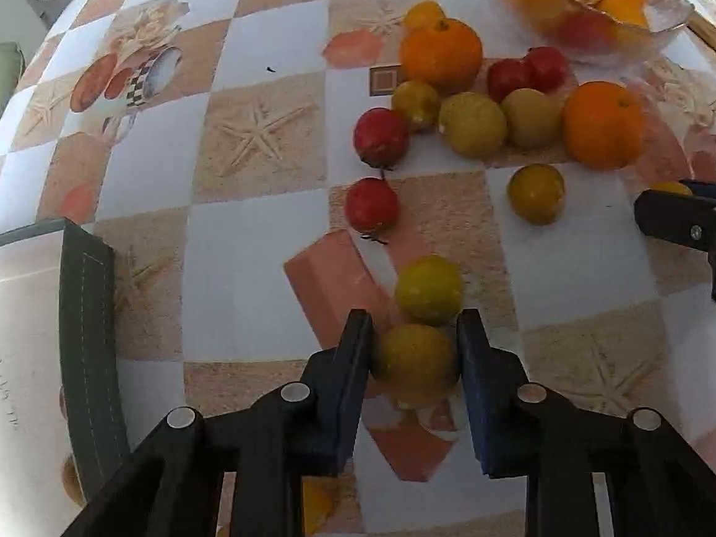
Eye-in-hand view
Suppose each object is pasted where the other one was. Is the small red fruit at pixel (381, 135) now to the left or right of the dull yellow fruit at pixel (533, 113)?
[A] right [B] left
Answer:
A
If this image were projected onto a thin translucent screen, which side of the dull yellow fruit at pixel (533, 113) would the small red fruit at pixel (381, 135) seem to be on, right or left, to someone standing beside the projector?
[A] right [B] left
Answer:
B
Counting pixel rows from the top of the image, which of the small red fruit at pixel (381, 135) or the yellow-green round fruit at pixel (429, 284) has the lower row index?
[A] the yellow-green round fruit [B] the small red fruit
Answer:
B
